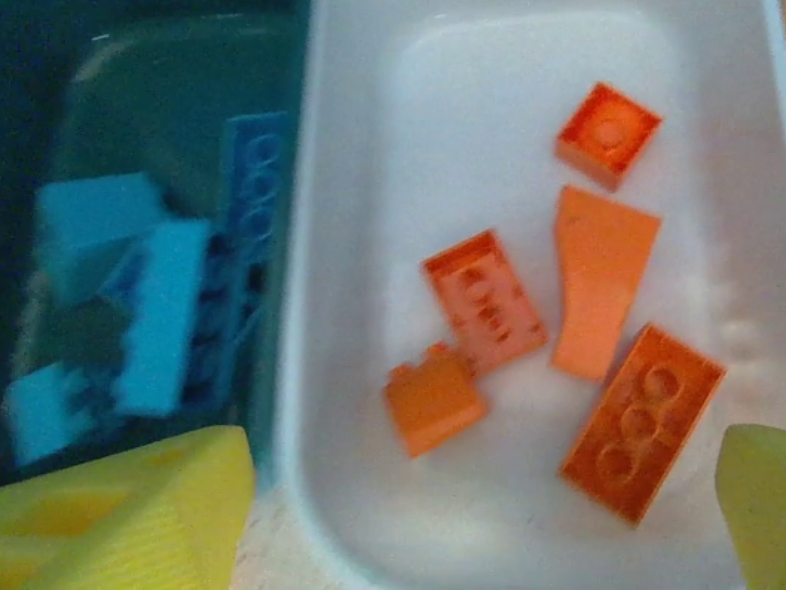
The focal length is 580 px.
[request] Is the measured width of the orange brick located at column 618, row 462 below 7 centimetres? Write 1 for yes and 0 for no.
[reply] 1
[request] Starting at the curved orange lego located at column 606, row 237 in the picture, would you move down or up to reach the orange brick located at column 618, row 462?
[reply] Down
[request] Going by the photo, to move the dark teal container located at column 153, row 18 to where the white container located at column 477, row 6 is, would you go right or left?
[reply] Right
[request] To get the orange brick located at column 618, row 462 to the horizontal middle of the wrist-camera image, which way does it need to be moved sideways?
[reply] Left
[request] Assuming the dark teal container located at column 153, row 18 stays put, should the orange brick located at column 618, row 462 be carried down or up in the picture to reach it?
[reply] Up
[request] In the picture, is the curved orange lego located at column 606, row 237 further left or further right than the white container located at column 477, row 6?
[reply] Right
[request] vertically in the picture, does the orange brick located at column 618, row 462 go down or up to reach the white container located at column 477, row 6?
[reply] Up
